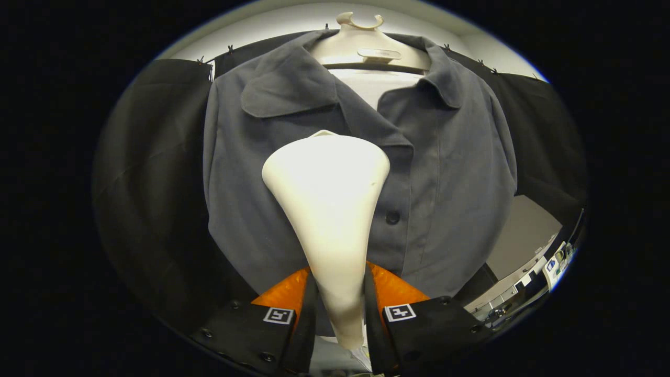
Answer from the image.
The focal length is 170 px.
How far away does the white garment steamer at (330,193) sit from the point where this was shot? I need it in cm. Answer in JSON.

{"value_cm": 12.0}

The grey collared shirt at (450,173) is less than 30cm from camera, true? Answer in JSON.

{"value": true}

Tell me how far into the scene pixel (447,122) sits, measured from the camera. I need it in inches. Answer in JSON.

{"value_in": 6.0}

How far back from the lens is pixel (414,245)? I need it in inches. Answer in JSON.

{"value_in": 8.2}

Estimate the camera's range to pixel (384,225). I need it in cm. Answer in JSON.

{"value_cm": 19.4}

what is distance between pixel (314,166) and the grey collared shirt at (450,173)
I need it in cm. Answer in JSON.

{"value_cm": 16.1}

